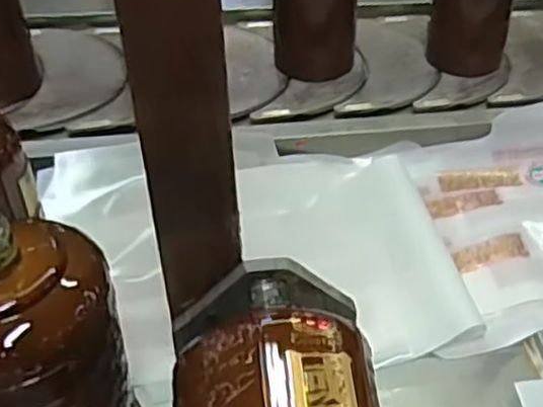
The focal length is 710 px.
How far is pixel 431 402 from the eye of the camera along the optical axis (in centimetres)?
45.4

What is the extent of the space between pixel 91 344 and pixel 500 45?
50.5 cm

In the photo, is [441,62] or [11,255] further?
[441,62]

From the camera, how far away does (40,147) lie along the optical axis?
1.922 feet

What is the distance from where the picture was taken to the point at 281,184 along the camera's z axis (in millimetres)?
597

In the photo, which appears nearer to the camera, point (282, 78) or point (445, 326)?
point (445, 326)

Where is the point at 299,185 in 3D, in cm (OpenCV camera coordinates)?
(2.5, -1.5, 59.9)

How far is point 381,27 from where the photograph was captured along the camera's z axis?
0.759 meters

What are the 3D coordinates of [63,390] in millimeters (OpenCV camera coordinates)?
(-94, 86, 351)

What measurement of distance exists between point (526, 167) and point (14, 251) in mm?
441

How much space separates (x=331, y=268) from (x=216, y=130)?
0.240m

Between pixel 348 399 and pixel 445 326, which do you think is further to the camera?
pixel 445 326

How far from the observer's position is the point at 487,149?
0.618 meters

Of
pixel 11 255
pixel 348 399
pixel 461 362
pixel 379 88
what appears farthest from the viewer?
pixel 379 88

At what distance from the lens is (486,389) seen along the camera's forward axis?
0.459 m

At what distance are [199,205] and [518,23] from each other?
1.799 ft

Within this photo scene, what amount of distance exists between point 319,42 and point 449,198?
20.0 centimetres

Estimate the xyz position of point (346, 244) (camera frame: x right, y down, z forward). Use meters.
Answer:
(0.060, 0.032, 0.552)

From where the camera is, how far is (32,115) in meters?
0.648

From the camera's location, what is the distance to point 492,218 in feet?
1.860

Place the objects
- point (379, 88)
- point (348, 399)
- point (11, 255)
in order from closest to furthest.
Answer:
point (348, 399), point (11, 255), point (379, 88)

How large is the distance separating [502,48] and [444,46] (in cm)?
6.1

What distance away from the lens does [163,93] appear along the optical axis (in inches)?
12.02
